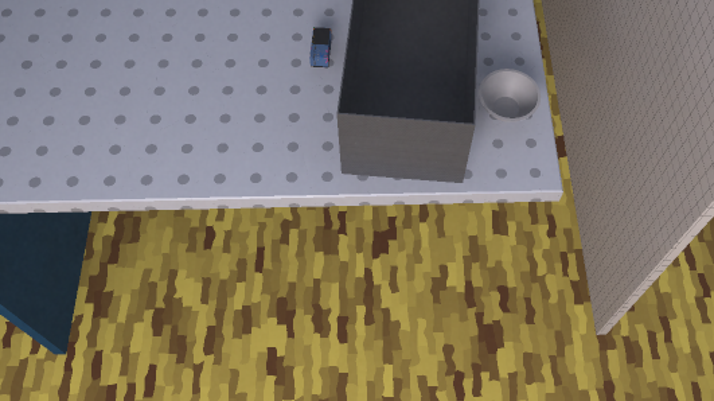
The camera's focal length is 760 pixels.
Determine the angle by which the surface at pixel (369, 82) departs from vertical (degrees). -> 90
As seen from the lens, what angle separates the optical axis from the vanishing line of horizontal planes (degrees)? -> 64
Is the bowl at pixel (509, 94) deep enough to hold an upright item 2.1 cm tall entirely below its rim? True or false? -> True.
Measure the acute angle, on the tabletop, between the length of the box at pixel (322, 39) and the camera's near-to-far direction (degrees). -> 7
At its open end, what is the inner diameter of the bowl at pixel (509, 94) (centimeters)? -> 7.4
